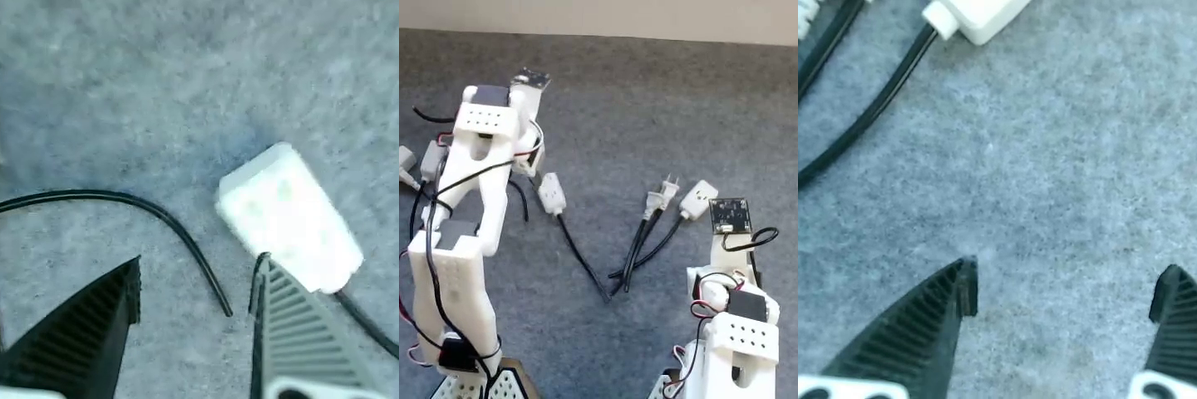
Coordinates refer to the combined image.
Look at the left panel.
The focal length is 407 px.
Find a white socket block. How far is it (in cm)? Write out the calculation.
Position in the image: (288, 216)
Edge pixels: (245, 163), (332, 293)
Apparent size = √((332 - 245)² + (293 - 163)²) = 156 px
Actual size ≈ 5.6 cm
Depth = focal length × actual size / apparent size = 407 × 5.6 / 156 = 14.6 cm
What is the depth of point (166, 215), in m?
0.15
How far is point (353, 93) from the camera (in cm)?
13.0
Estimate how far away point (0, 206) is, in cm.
15.2
